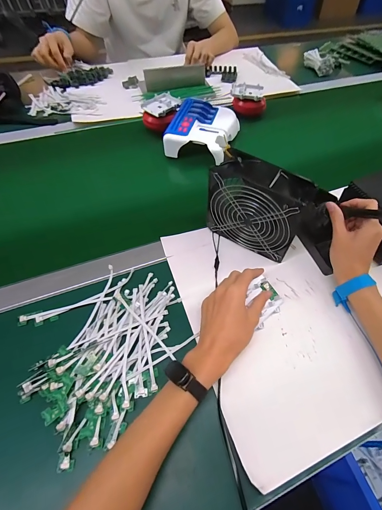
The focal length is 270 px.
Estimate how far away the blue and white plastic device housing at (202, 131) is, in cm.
63.8
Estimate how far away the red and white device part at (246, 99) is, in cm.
75.4
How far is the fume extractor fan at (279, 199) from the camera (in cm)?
44.5
